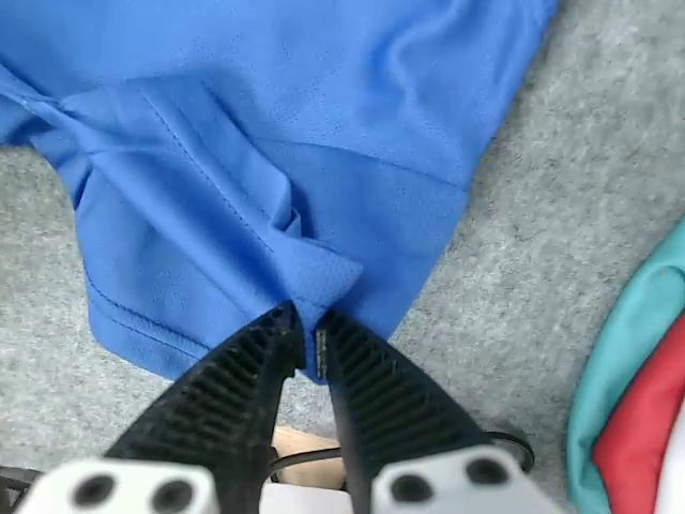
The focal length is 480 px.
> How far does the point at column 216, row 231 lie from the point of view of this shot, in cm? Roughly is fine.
Approx. 16cm.
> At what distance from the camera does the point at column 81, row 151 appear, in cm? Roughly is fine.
Approx. 17cm.
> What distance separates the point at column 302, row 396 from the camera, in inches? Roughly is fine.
Approx. 9in.
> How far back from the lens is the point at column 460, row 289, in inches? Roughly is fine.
Approx. 8in.
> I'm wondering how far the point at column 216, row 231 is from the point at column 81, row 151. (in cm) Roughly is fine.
Approx. 5cm.
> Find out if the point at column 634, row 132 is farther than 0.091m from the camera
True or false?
True.
